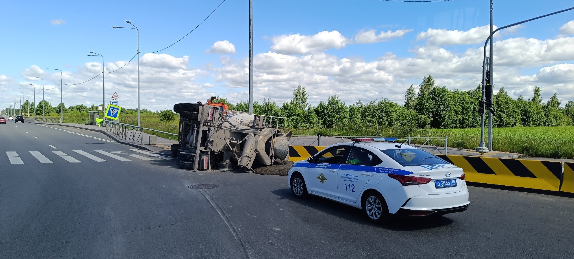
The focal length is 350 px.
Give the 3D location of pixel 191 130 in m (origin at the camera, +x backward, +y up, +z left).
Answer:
(-13.66, -0.03, 3.71)

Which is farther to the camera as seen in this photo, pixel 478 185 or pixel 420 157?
pixel 478 185

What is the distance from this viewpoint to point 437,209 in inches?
214

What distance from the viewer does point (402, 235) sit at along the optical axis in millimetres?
5219

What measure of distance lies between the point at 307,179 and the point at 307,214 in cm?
124

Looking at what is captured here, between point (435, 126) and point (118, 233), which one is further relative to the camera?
point (435, 126)

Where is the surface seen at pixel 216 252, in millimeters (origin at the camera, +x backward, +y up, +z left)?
(-4441, -1548, 885)

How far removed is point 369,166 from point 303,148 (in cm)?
763

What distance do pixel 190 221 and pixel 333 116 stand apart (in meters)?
45.8

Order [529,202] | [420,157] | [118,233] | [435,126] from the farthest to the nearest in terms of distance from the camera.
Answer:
1. [435,126]
2. [529,202]
3. [420,157]
4. [118,233]

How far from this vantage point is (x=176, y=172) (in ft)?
39.0

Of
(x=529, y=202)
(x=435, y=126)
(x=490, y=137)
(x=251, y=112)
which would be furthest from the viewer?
(x=435, y=126)

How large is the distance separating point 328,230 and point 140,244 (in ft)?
8.89

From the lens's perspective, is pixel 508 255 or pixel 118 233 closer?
pixel 508 255

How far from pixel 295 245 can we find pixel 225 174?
23.7ft

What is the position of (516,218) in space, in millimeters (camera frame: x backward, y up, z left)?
(-6227, -1575, -4069)

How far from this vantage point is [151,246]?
464cm

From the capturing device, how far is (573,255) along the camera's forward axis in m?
4.45

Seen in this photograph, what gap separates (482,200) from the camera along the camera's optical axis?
7.77m

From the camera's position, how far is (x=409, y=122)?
190 ft

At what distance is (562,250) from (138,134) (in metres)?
24.1

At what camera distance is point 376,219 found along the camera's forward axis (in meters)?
5.79

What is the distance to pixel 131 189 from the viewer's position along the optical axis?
8.70 meters
